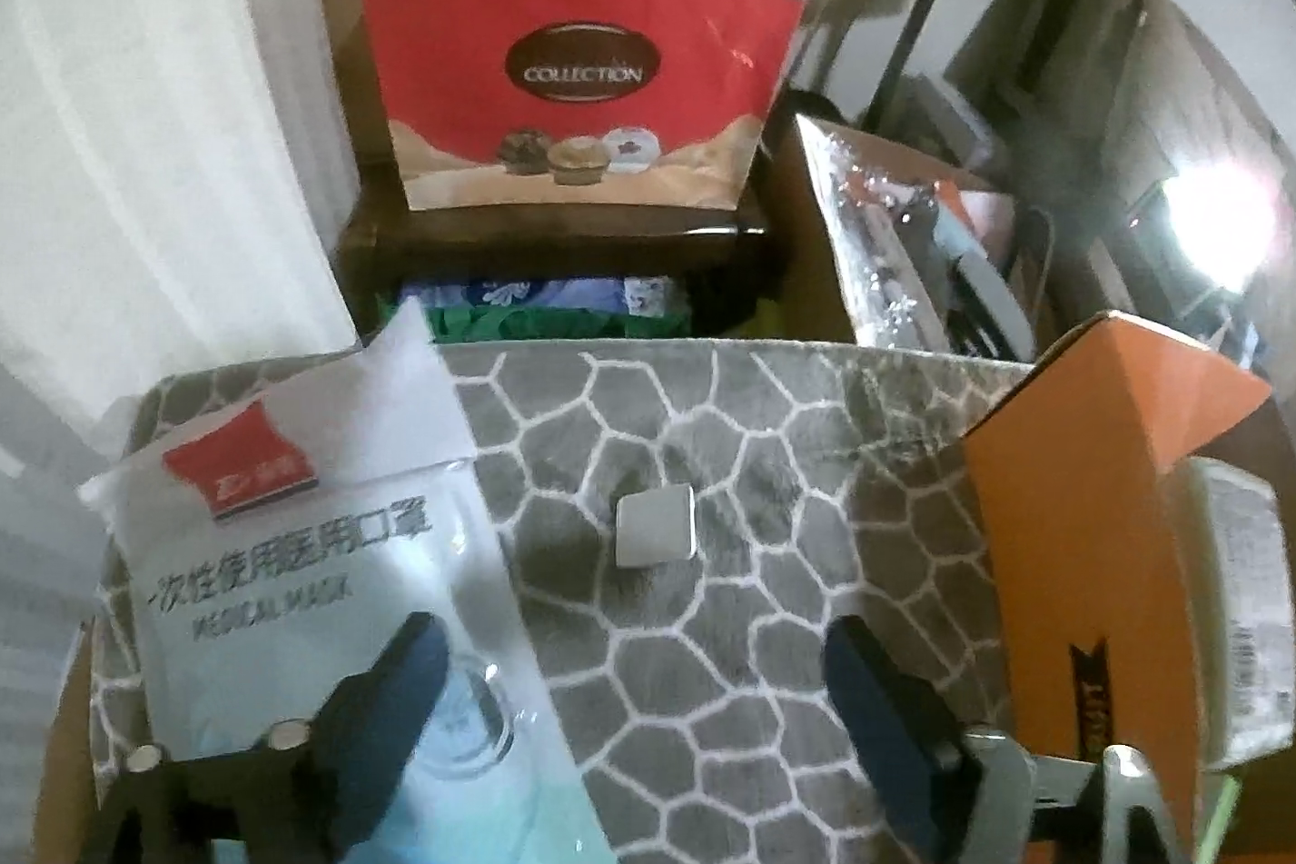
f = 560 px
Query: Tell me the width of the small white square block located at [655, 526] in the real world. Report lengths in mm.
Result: 27 mm
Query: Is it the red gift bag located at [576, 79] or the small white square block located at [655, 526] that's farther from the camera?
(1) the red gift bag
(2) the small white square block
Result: 1
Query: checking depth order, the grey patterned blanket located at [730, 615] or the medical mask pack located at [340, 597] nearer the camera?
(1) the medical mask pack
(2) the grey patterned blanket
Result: 1
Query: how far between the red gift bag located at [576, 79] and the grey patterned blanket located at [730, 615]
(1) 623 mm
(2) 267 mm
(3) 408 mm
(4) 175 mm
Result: 3
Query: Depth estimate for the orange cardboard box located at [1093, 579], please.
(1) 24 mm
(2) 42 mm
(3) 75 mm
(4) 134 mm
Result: 4
